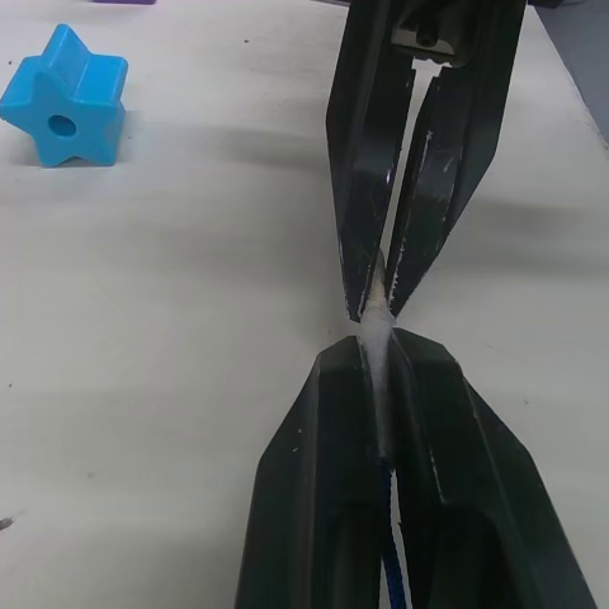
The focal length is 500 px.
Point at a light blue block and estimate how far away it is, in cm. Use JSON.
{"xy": [62, 100], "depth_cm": 14.0}
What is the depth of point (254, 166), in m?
0.161
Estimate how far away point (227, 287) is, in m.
0.130
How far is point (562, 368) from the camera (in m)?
0.122
